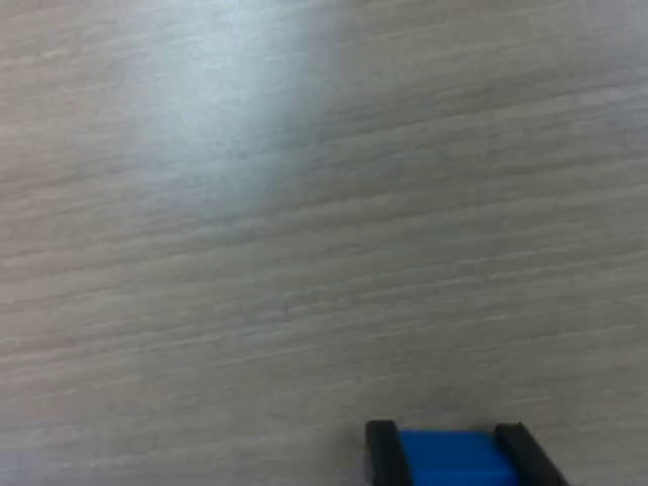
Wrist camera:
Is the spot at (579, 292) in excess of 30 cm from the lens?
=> Nope.
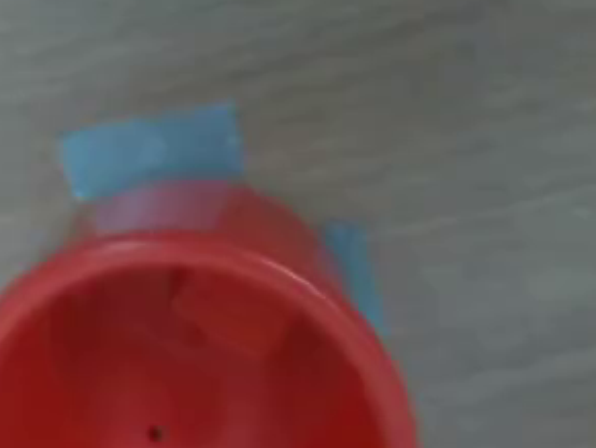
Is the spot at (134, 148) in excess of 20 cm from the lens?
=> Yep.
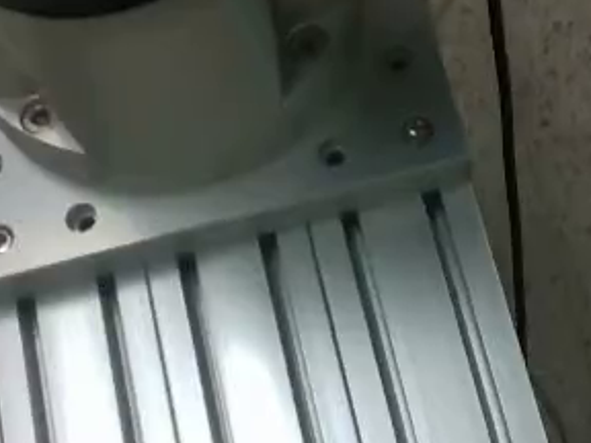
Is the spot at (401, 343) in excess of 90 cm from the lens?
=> Nope.
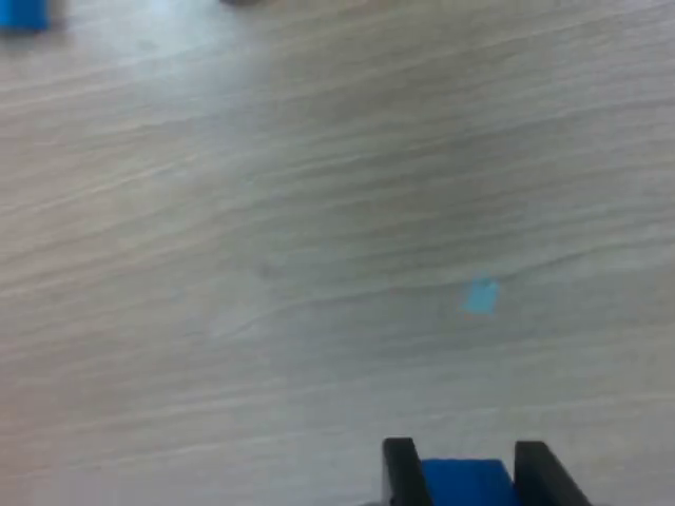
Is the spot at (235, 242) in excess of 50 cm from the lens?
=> Nope.
